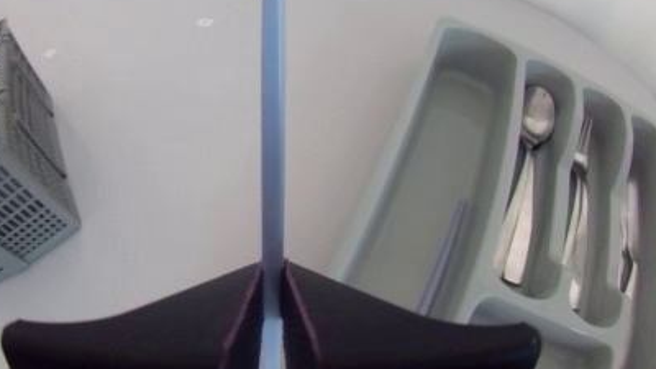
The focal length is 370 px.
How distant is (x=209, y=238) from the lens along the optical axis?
0.870 feet

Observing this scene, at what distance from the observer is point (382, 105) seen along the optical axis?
1.113 ft

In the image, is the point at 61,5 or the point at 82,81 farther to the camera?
the point at 61,5

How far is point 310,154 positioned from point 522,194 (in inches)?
7.23

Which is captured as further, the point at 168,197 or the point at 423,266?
the point at 168,197

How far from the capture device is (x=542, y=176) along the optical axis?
0.298 metres

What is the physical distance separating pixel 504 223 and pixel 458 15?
294 millimetres

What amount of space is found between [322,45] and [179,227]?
242 mm

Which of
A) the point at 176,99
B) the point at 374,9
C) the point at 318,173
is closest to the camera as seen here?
the point at 318,173

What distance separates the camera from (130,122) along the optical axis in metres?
0.322

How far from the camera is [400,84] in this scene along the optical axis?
355mm

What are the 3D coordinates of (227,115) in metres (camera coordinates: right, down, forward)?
(-0.091, -0.063, 0.327)

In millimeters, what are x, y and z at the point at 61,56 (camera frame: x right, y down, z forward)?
(-349, -171, 382)

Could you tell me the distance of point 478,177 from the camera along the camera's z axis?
29.6 cm

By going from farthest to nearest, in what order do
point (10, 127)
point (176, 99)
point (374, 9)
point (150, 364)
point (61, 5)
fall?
point (61, 5)
point (374, 9)
point (176, 99)
point (10, 127)
point (150, 364)

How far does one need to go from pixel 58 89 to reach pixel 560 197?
0.532m

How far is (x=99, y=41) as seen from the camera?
1.293 feet

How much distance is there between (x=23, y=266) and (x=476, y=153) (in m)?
0.405

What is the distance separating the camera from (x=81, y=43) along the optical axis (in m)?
0.394

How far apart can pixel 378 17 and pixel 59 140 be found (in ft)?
1.266

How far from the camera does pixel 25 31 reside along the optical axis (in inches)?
16.75

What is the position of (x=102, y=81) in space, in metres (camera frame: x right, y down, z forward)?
(-0.252, -0.117, 0.354)
